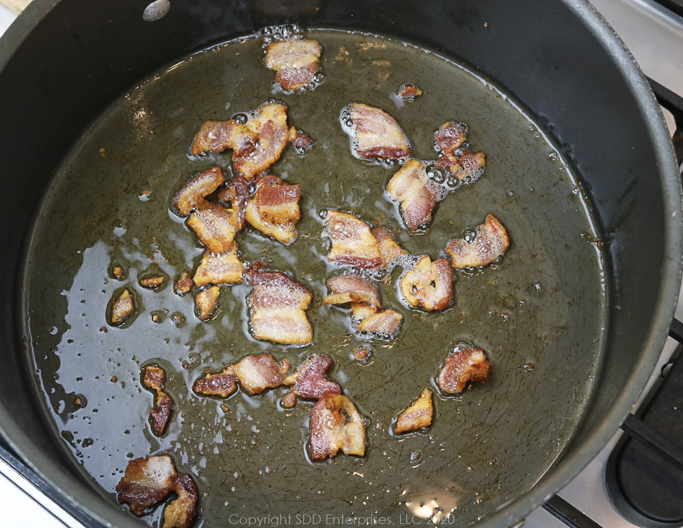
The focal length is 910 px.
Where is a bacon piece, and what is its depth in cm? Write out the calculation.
Location: (247, 138)
Edge pixels: (190, 150), (288, 130)
Span in pixels = sqrt((288 - 190)^2 + (150 - 130)^2) = 100 px
Real span ≈ 4.5 cm
Distance from the camera = focal length * real span / span in pixels = 910 * 4.5 / 100 = 41.0 cm
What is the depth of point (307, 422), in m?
0.375
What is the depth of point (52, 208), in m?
0.410
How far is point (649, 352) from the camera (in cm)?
33.1
